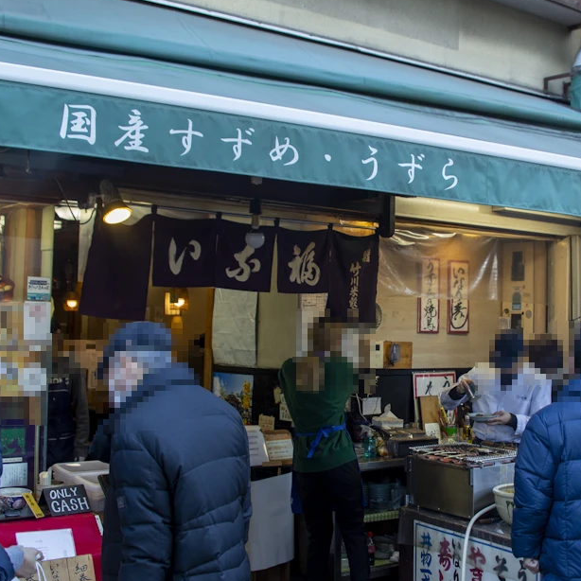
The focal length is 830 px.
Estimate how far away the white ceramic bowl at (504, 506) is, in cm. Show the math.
Edges: (507, 483), (507, 524)
True span ≈ 25.5 cm
Span in pixels = 524 - 483 = 41 px
Depth = focal length × true span / span in pixels = 830 × 25.5 / 41 = 516.2 cm
